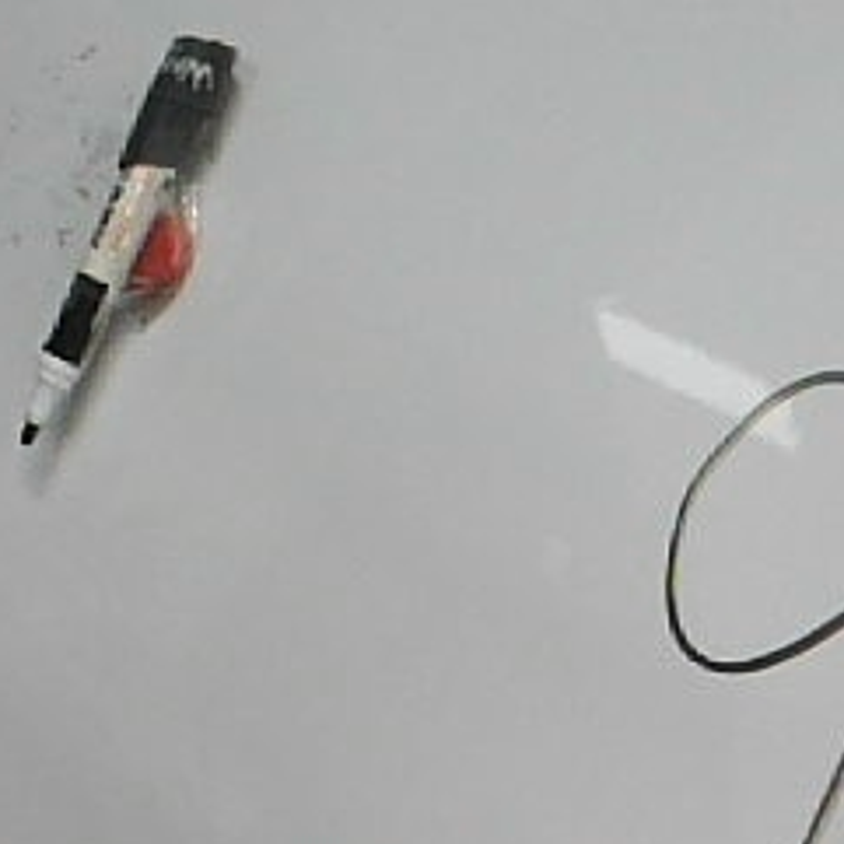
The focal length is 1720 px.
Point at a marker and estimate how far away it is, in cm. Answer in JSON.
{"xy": [187, 92], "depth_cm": 54.2}
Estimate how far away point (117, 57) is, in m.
0.588
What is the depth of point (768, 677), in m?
0.419
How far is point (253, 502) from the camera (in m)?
0.527
